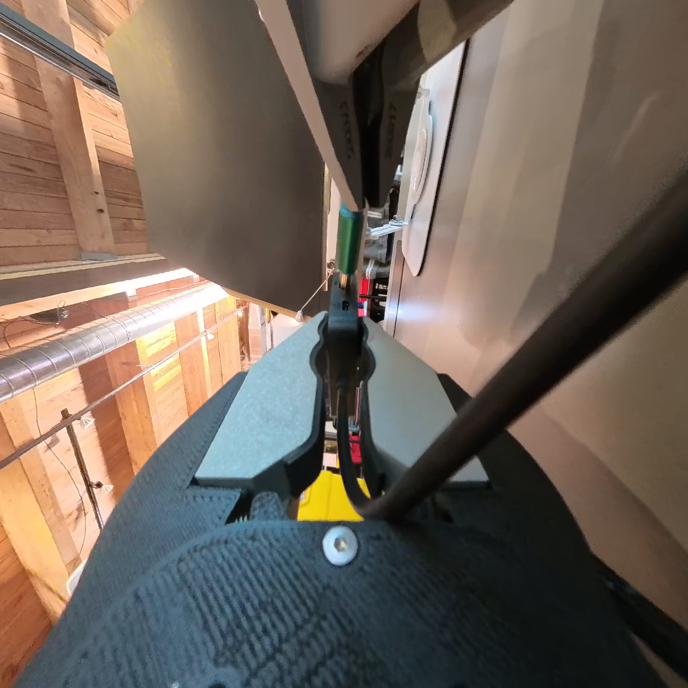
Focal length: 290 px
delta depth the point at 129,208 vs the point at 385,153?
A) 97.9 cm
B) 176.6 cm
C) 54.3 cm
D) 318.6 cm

D

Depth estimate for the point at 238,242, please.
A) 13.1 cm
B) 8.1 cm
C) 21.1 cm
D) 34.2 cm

D

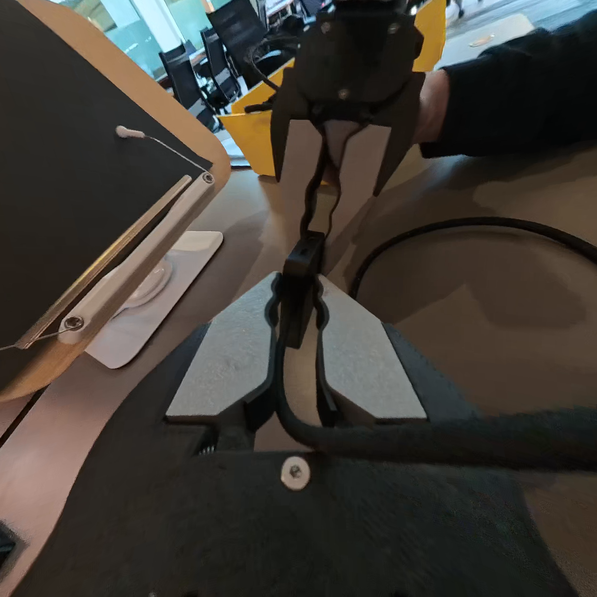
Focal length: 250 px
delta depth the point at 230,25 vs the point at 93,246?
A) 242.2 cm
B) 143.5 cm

B

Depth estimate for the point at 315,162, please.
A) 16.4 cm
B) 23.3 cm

A

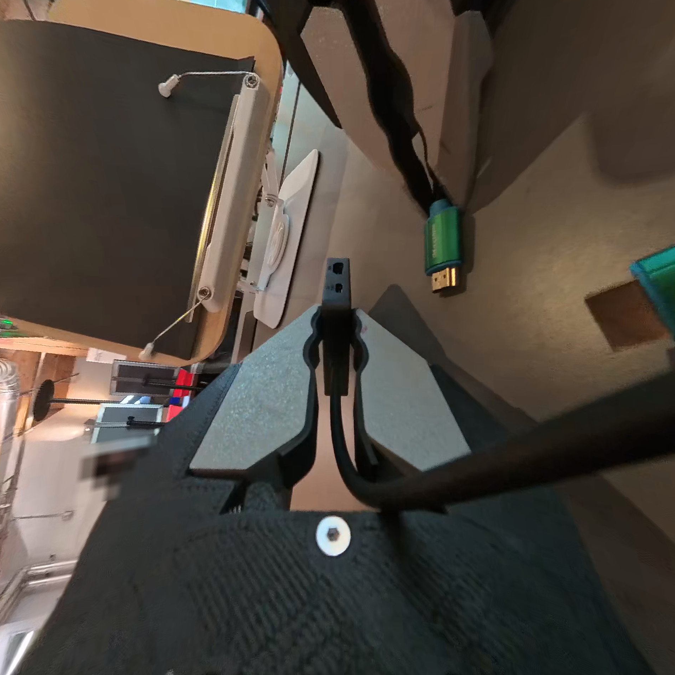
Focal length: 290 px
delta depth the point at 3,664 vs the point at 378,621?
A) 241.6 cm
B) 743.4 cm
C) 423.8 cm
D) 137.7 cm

C

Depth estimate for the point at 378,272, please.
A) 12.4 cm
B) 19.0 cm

B

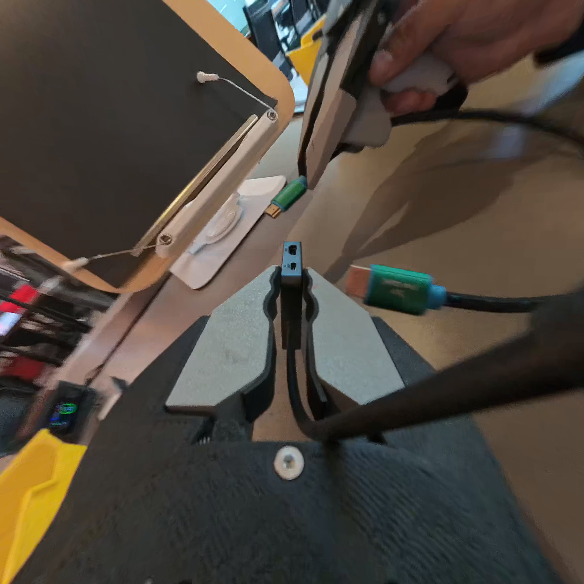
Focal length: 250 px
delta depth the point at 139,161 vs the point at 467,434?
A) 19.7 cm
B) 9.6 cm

A

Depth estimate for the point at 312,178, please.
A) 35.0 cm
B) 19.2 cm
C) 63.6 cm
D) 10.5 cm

B

